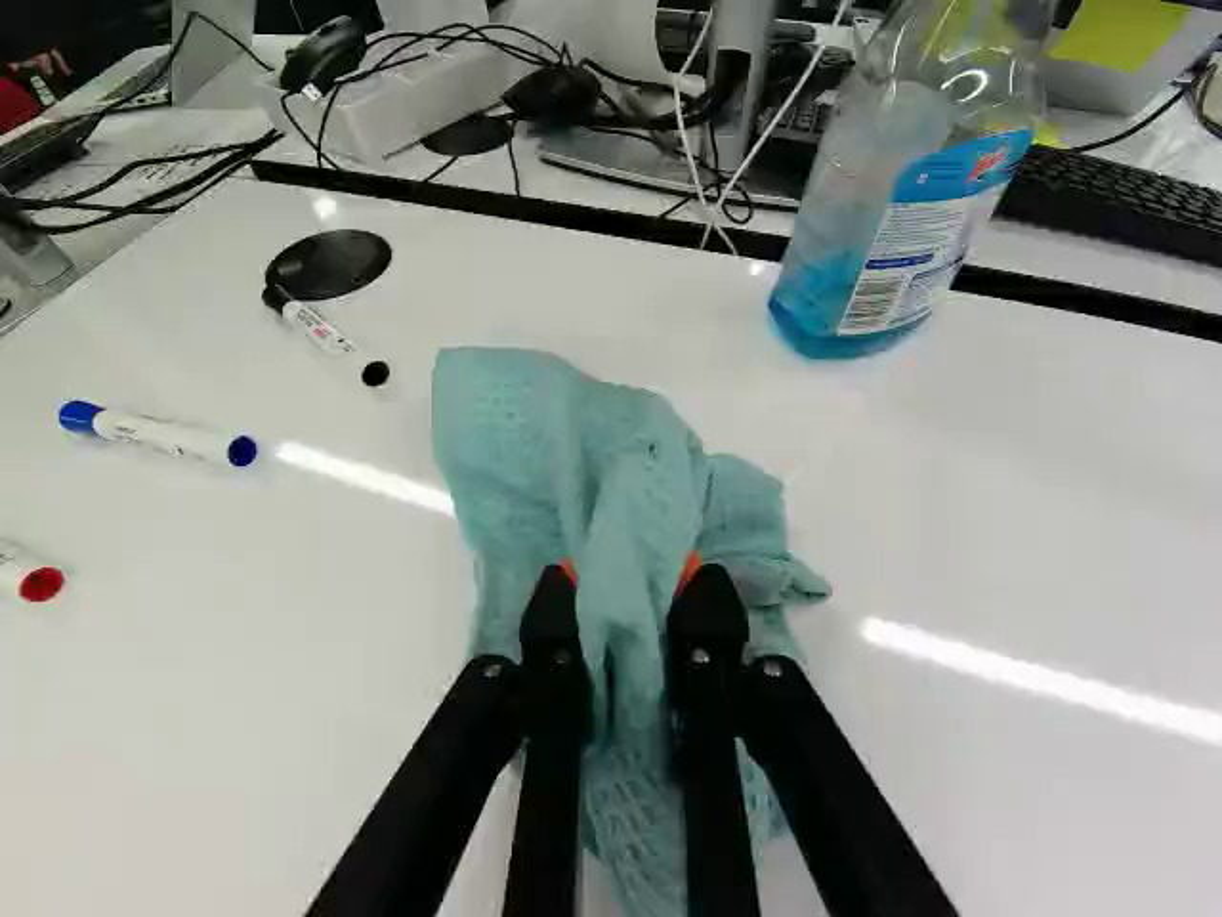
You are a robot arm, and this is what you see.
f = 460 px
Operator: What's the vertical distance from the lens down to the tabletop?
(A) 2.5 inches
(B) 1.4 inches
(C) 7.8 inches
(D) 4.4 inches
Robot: C
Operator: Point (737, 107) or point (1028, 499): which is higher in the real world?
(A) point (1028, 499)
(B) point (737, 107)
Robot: B
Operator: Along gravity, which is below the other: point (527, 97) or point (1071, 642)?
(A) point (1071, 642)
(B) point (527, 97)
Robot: A
